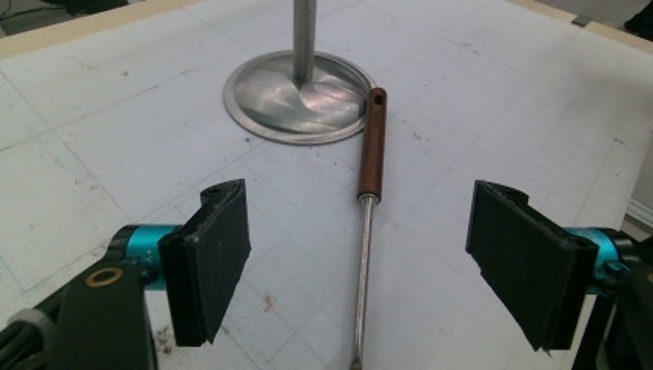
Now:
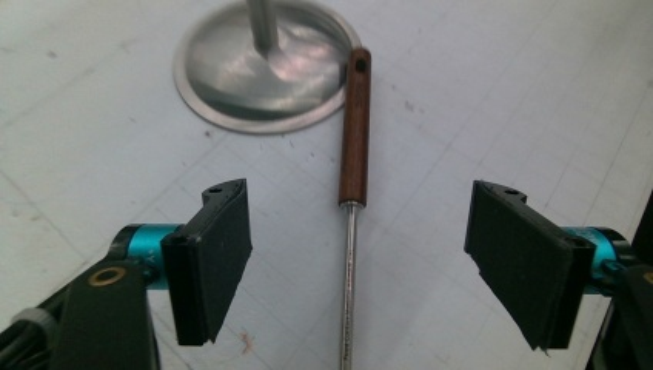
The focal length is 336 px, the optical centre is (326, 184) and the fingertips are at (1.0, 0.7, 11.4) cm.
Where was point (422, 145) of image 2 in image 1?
[428, 165]
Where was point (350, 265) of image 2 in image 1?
[366, 243]
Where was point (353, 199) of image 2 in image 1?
[370, 192]
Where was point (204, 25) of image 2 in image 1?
[251, 65]
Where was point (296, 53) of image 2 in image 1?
[322, 93]
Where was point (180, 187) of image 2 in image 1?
[221, 176]
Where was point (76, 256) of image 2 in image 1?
[124, 219]
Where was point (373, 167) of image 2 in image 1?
[386, 176]
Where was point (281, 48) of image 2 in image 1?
[312, 86]
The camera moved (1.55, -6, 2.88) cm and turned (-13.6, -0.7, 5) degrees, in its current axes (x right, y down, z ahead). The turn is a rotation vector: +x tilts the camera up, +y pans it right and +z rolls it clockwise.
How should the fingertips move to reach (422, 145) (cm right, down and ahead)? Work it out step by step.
Match in image 1: (428, 165)
Lens distortion: small
Without the rotation = (428, 165) rotated by (13.6, 0.7, -5) degrees = (432, 72)
Disparity in y = 72 - 145 = -73 px
Pixels from centre = 72 - 184 = -112 px
Depth = (focal length * move down - pixels from centre * move ahead) / disparity = (336 * (-6) - (-112) * 2.88) / (-73) = (-2016 - (-322.56)) / (-73) = -1693.44 / (-73) = 23.2 cm
Right of the camera = (x - centre x) * depth / focal length = (422 - 326) * 23.2 / 336 = 6.6 cm
Down from the camera = (y - centre y) * depth / focal length = (145 - 184) * 23.2 / 336 = -2.7 cm
Offset = (right, down, depth) - fingertips = (6.6, -2.7, 23.2) - (1.0, 0.7, 11.4) = (5.6, -3.4, 11.8) cm
Between the fingers? no
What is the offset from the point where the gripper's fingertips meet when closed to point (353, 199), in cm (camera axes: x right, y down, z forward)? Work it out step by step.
Match in image 1: (370, 192)
Lens distortion: small
Without the rotation = (370, 192) rotated by (13.6, 0.7, -5) degrees = (372, 107)
Disparity in y = 107 - 199 = -92 px
Pixels from centre = 107 - 184 = -77 px
Depth = (focal length * move down - pixels from centre * move ahead) / disparity = (336 * (-6) - (-77) * 2.88) / (-92) = (-2016 - (-221.76)) / (-92) = -1794.24 / (-92) = 19.5 cm
Right of the camera = (x - centre x) * depth / focal length = (353 - 326) * 19.5 / 336 = 1.6 cm
Down from the camera = (y - centre y) * depth / focal length = (199 - 184) * 19.5 / 336 = 0.9 cm
Offset = (right, down, depth) - fingertips = (1.6, 0.9, 19.5) - (1.0, 0.7, 11.4) = (0.6, 0.2, 8.1) cm
Between the fingers? no
